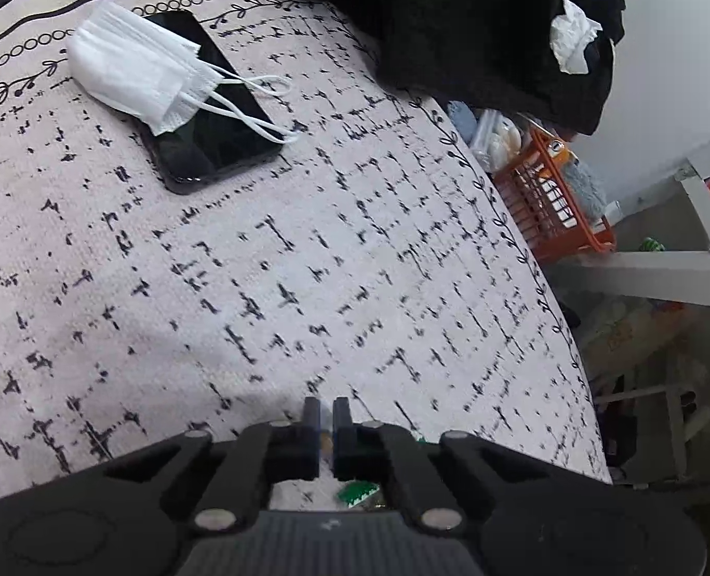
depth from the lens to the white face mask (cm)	15.7
